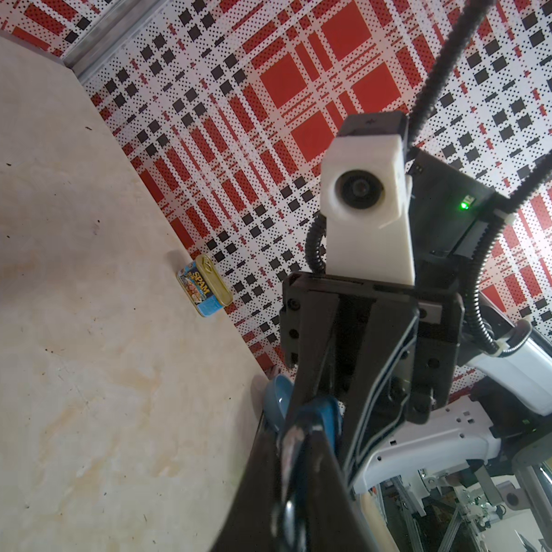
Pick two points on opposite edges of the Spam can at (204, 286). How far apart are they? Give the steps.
True size ~ 9.2 cm
Opposite edges: (190, 263), (218, 309)
Size in pixels = sqrt((218 - 190)**2 + (309 - 263)**2) = 54 px
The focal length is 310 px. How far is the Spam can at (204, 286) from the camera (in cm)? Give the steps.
Distance = focal length * true size / size in pixels = 310 * 9.2 / 54 = 52.8 cm
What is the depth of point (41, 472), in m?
0.250
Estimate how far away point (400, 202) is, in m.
0.133
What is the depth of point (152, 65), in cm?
62.9
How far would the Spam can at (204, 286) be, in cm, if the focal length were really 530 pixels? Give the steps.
Distance = focal length * true size / size in pixels = 530 * 9.2 / 54 = 90.3 cm
